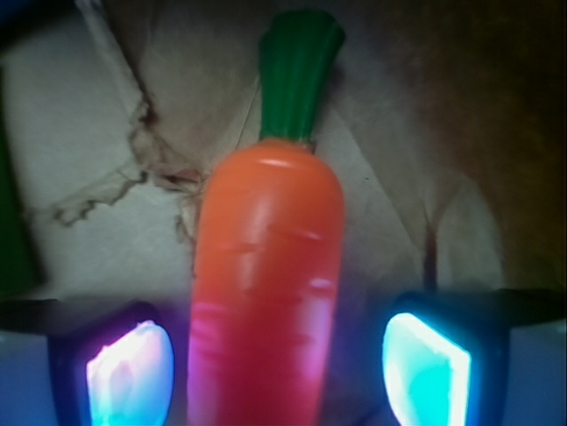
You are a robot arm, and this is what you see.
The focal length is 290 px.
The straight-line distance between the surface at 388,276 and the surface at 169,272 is 6 cm.
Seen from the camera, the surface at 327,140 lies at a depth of 8 cm.
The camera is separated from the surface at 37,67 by 7 cm.
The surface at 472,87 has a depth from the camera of 8 cm.
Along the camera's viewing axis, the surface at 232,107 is 8 cm out.
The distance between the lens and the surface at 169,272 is 7 cm.
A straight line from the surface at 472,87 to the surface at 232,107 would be 7 cm long.
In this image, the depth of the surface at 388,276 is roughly 8 cm.
